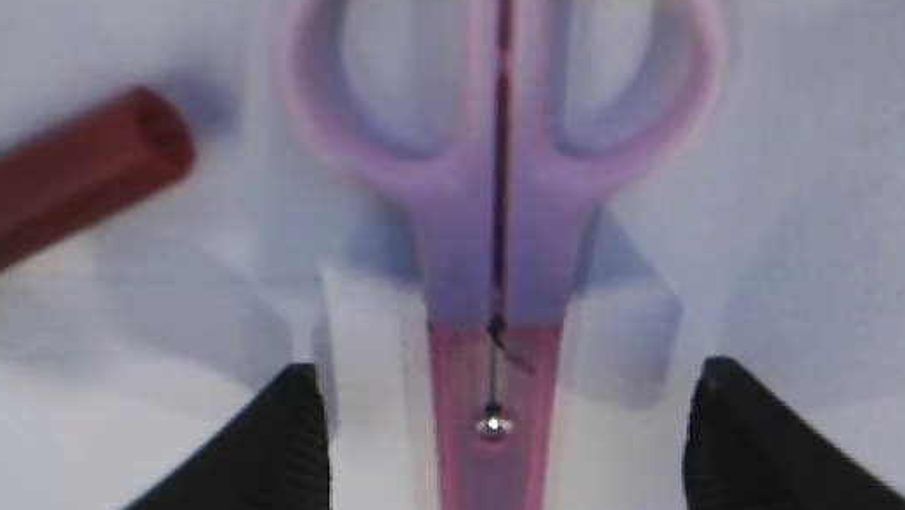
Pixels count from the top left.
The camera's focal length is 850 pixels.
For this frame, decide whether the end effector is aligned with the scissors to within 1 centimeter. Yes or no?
No.
